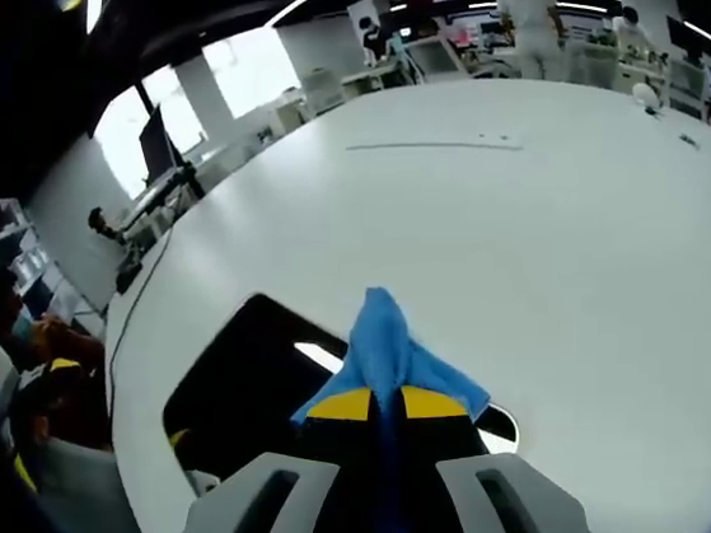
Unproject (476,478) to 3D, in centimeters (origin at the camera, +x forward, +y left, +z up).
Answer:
(4.7, -2.9, -5.4)

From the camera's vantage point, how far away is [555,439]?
0.258ft

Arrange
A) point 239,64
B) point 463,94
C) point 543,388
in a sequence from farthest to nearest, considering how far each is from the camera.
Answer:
point 239,64, point 463,94, point 543,388

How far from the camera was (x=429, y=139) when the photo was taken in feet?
1.187

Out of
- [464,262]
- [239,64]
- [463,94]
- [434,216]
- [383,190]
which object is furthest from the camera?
[239,64]

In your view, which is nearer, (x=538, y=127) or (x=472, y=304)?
(x=472, y=304)

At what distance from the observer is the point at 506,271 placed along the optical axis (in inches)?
6.18

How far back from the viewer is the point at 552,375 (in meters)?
0.101

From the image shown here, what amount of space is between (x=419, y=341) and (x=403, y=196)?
0.165 metres

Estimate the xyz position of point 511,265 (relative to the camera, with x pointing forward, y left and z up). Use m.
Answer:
(0.159, -0.104, 0.001)

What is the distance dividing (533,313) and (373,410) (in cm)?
10.7

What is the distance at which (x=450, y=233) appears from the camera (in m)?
0.202

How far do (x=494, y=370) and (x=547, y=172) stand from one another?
0.219 meters

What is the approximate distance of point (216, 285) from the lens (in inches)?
11.05

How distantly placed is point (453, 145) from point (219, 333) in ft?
1.165

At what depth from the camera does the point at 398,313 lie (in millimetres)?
134

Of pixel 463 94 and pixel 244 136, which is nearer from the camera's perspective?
pixel 463 94

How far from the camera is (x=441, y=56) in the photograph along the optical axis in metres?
1.342

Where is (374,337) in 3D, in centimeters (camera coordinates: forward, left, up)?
(12.2, -0.9, -3.3)

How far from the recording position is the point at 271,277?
0.249 m

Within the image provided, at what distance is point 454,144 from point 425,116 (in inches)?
7.55

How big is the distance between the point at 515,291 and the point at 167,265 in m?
0.532
